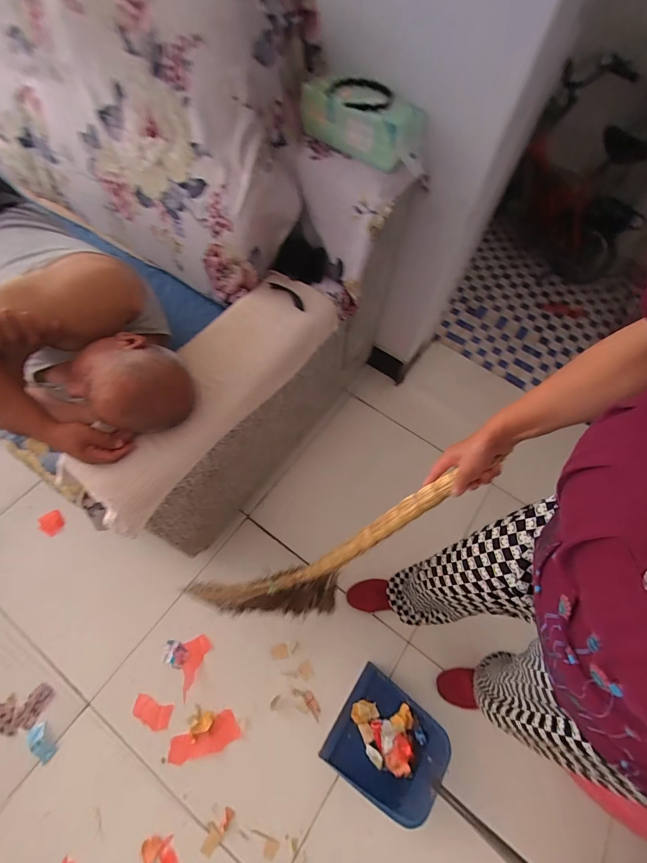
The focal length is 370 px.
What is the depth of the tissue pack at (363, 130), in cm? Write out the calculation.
Edge pixels: (301, 89), (422, 143)
Actual size ≈ 29.7 cm
Size in pixels = sqrt((422 - 301)^2 + (143 - 89)^2) = 133 px
Depth = focal length * actual size / size in pixels = 370 * 29.7 / 133 = 82.6 cm
